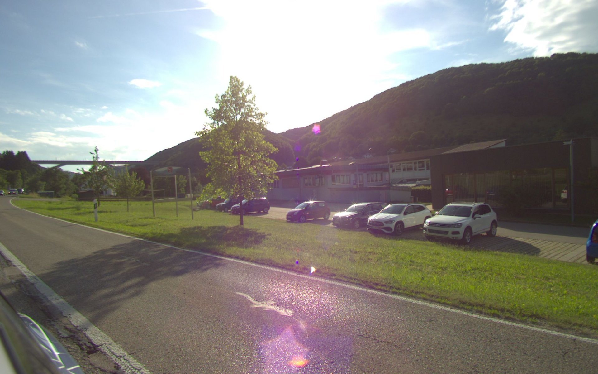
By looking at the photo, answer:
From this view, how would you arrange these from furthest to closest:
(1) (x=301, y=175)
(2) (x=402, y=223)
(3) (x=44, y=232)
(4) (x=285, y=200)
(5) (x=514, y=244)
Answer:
(4) (x=285, y=200)
(1) (x=301, y=175)
(2) (x=402, y=223)
(5) (x=514, y=244)
(3) (x=44, y=232)

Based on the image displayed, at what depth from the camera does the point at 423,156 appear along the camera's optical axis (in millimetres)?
50677

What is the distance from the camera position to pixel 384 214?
17203 millimetres

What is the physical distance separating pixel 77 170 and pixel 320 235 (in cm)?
3628

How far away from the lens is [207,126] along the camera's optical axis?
53.5 ft

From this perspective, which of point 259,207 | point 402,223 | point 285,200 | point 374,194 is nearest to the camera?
point 402,223

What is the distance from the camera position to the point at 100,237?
32.5 feet

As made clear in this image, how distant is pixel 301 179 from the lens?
1909 inches

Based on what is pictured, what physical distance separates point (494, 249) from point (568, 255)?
2.32m

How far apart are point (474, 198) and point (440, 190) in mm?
2754

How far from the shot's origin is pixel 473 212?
575 inches

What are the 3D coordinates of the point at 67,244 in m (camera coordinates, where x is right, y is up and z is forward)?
(-6.32, -1.58, 8.65)

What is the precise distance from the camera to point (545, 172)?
96.0 feet

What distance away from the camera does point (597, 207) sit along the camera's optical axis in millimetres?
17820

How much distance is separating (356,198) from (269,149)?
25.8 metres

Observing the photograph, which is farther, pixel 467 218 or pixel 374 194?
pixel 374 194

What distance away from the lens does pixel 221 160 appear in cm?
1671

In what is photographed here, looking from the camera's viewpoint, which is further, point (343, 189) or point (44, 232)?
point (343, 189)

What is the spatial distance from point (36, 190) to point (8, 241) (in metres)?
89.0

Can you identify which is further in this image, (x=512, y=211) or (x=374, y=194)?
(x=374, y=194)

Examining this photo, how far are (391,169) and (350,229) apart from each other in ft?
129

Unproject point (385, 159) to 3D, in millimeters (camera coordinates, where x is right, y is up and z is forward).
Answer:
(17757, 5045, 60552)

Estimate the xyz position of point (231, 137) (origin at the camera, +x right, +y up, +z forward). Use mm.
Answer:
(-3234, 2450, 16060)
